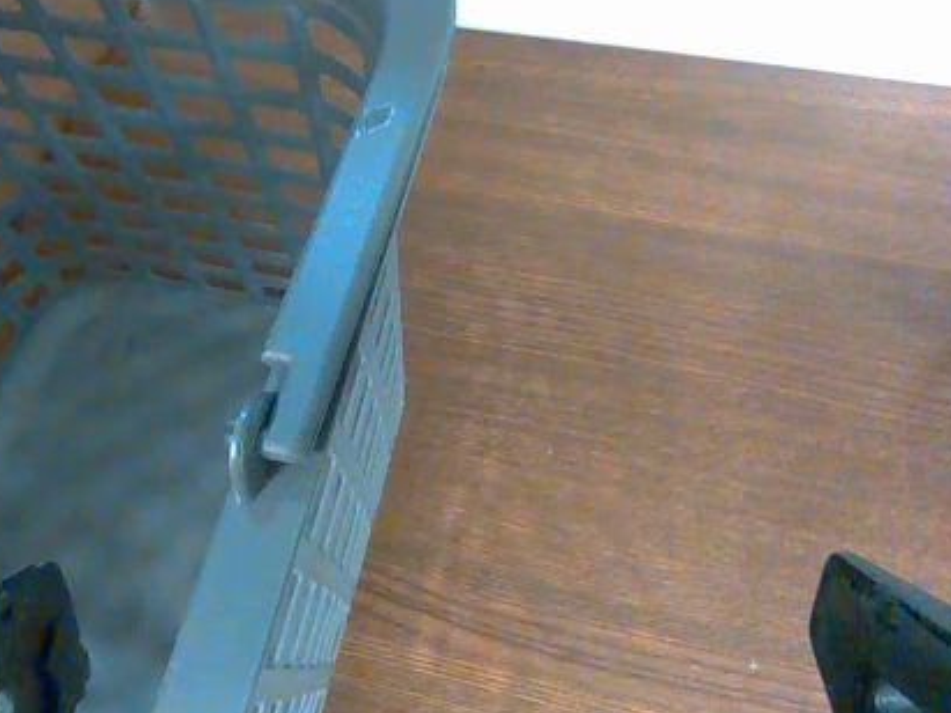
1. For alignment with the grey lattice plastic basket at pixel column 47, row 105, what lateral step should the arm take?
18.1 centimetres to the left.
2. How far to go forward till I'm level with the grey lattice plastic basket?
27.6 centimetres.
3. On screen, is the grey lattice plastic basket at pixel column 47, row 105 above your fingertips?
Yes.
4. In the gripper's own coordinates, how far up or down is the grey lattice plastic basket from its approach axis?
1.7 centimetres up.
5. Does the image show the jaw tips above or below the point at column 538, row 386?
Below.
